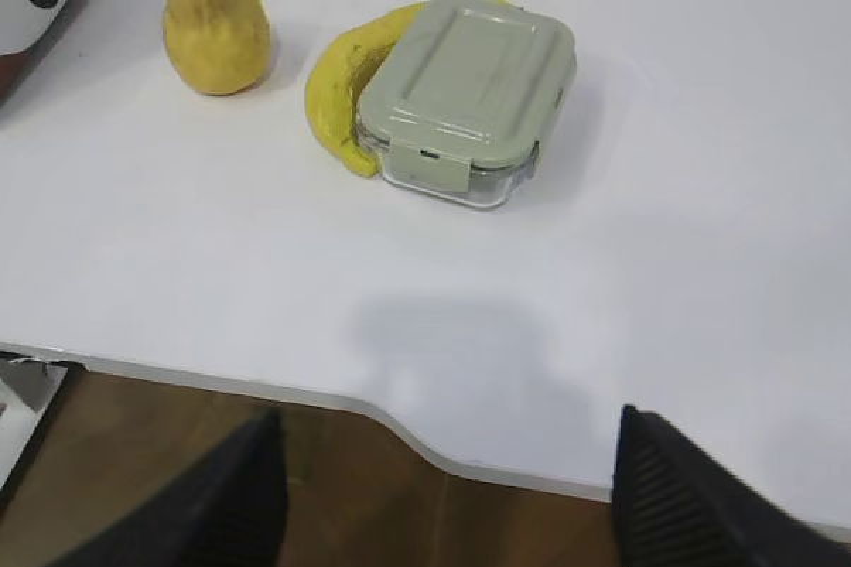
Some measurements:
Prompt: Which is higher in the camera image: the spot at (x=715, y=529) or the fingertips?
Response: In the camera image, the fingertips appear higher than the spot at (x=715, y=529).

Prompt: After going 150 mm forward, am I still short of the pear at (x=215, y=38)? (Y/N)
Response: Y.

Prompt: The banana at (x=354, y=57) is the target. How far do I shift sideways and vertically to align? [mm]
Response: Move 52 mm to the left and 39 mm up.

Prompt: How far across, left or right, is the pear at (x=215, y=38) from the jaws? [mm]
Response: About 134 mm to the left, I think.

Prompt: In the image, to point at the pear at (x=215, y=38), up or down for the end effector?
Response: Looks like up.

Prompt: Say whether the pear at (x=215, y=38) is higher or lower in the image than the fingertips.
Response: In the image, the pear at (x=215, y=38) appears higher than the fingertips.

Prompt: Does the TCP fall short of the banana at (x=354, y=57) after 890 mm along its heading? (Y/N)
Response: N.

